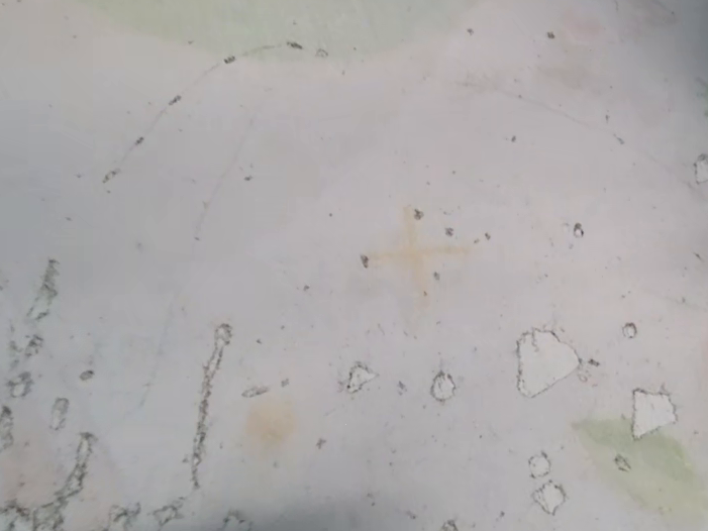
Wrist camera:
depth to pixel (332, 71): 9.1 inches
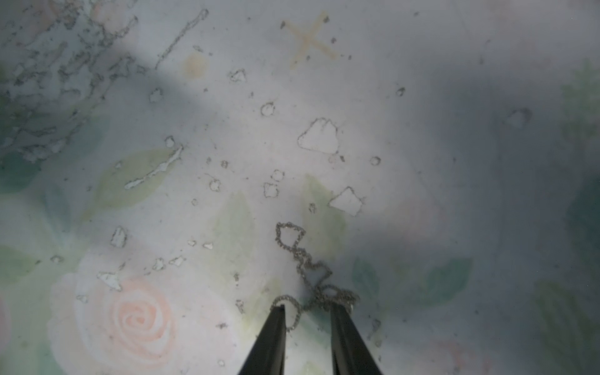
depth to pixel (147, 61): 4.7 inches
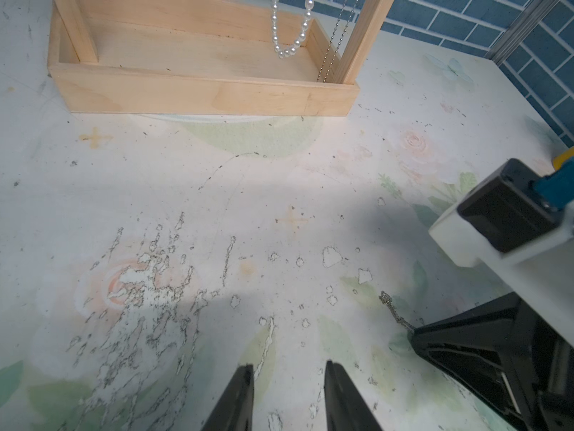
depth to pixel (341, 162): 11.2 inches
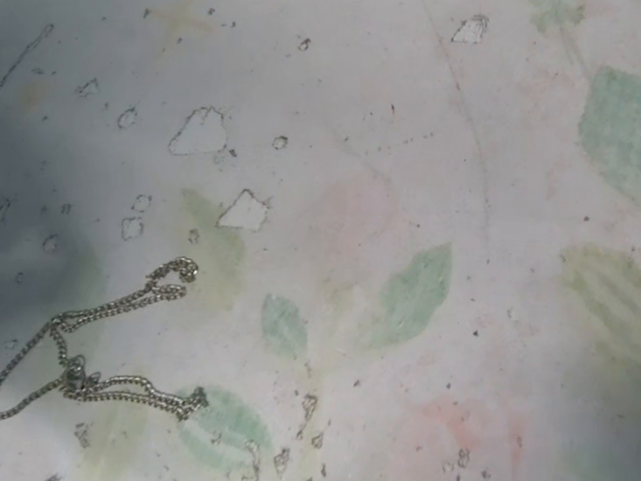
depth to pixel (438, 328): 6.6 inches
